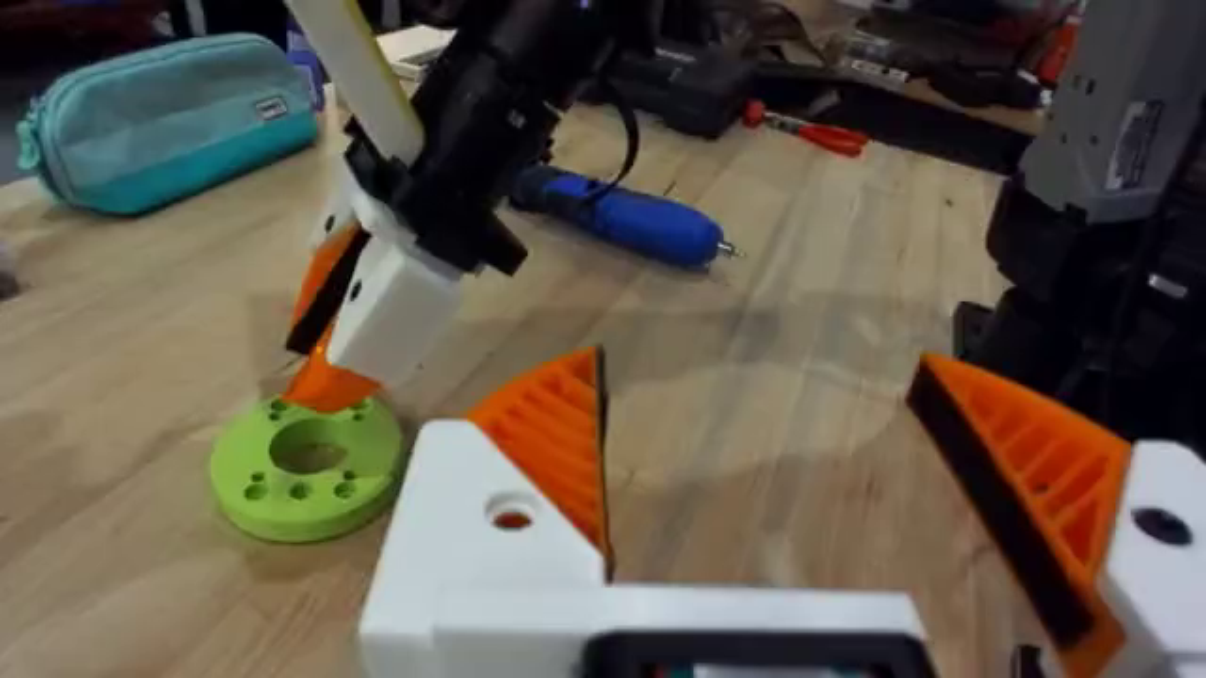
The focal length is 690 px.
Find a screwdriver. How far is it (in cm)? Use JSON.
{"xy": [651, 225], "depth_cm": 55.1}
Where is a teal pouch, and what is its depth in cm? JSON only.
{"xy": [185, 112], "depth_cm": 54.7}
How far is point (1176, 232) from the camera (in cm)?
34.4
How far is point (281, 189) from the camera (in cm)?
58.4
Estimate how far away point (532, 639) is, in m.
0.104
